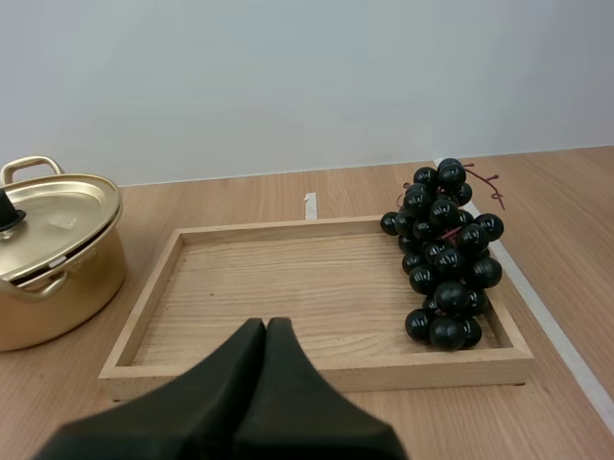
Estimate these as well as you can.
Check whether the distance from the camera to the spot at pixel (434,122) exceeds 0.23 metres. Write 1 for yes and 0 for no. 1
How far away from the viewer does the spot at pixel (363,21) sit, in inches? 15.0 inches
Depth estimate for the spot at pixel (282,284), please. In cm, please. 30.2 centimetres
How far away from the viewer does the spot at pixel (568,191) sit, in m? 0.389 metres
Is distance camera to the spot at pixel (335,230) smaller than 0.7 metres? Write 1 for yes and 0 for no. 1
